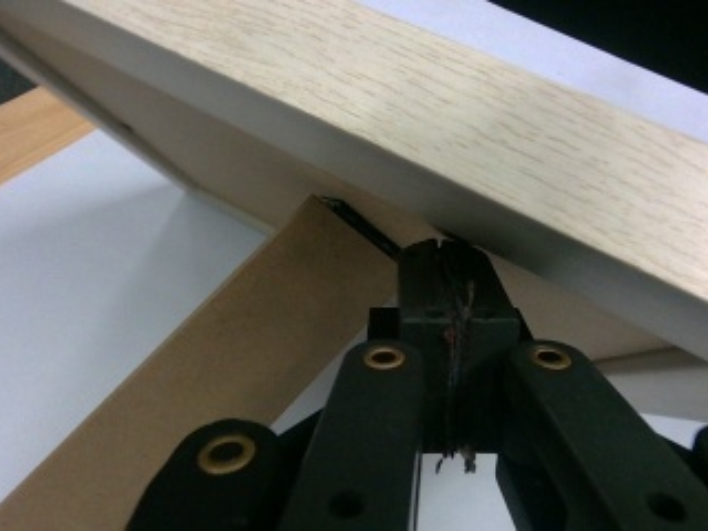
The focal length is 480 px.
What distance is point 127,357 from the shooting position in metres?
0.24

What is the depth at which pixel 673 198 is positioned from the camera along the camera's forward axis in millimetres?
82

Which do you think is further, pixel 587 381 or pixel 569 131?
pixel 569 131

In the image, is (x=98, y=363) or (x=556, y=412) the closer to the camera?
(x=556, y=412)

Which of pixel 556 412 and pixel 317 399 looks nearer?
pixel 556 412

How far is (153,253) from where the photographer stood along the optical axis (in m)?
0.28

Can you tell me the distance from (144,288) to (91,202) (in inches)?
2.96

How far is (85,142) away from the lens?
0.33m

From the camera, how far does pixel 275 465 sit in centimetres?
5.8

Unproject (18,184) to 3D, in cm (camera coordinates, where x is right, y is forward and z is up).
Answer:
(-20.2, 30.7, 4.9)

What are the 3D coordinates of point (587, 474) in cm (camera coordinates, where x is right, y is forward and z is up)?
(2.5, 4.9, -2.2)

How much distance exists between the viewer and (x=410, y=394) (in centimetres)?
6.4

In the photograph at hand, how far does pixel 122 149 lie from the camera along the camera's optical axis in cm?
32.4

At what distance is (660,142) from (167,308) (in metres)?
0.24

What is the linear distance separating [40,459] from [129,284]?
0.09m

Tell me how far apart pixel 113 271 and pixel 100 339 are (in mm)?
41

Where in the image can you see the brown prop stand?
(224,357)

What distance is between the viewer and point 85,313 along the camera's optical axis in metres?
0.26
